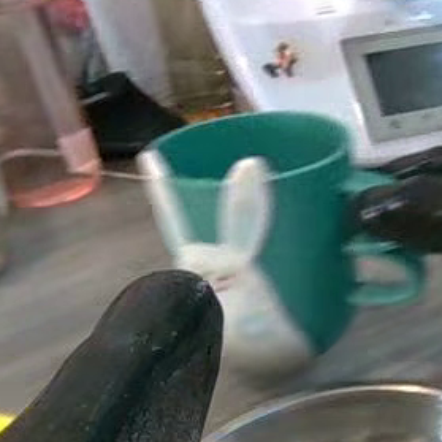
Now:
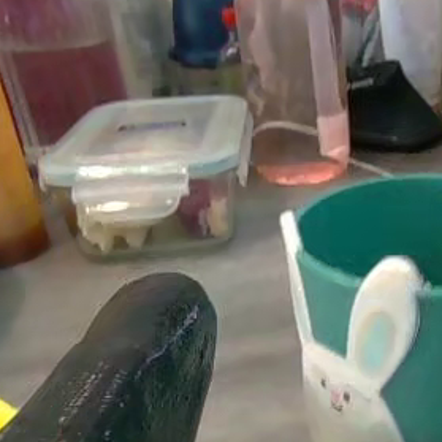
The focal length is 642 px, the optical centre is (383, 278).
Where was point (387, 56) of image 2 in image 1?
[112, 69]
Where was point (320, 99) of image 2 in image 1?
[57, 119]
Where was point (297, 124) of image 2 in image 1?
[36, 149]
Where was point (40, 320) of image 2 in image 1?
out of view
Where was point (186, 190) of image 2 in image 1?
out of view
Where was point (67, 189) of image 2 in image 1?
out of view
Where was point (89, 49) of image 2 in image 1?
out of view
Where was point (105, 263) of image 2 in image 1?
out of view
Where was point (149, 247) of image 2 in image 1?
out of view
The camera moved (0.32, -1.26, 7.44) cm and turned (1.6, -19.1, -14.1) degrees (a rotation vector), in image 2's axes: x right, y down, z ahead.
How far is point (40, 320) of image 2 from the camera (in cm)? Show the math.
Match in image 1: out of view, so can't triangulate
Depth ≈ 31.6 cm
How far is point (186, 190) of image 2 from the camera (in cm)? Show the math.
Match in image 1: out of view, so can't triangulate
Depth ≈ 34.1 cm
